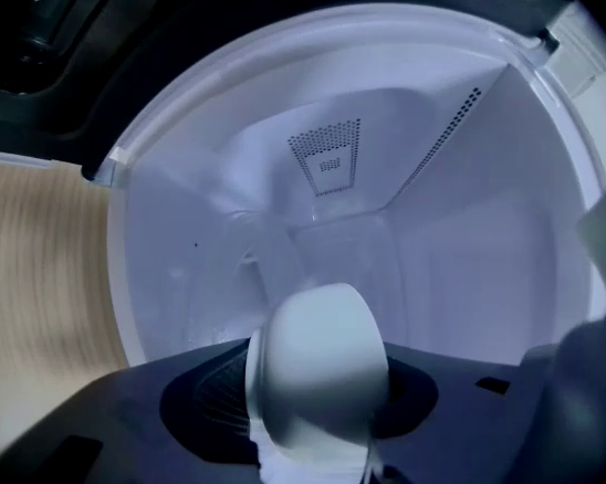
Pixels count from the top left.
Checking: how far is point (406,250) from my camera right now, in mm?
222 mm
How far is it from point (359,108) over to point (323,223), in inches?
7.8 in
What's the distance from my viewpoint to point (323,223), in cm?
28.4 cm
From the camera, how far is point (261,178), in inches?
6.0 in
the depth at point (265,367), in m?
0.065 m
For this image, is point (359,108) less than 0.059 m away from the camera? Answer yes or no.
no
